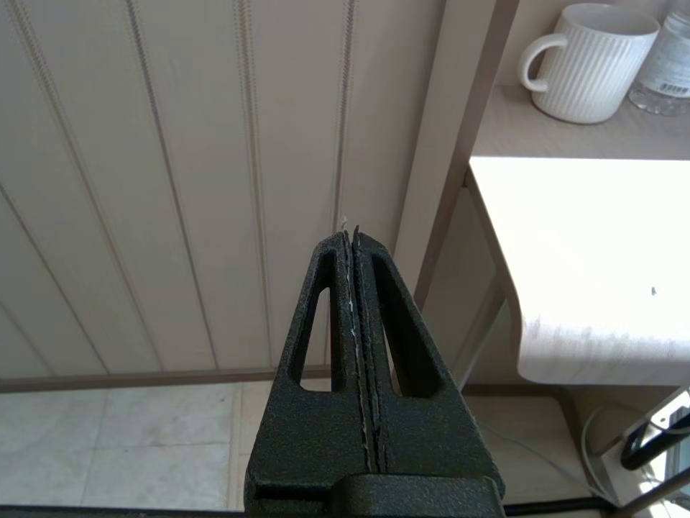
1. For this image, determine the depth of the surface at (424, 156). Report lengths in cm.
Approximately 62.3cm
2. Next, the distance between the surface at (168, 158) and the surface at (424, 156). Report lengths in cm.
Approximately 36.0cm
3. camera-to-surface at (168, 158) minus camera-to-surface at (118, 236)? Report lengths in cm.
Approximately -10.7cm
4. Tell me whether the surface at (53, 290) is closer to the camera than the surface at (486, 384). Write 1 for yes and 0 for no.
1
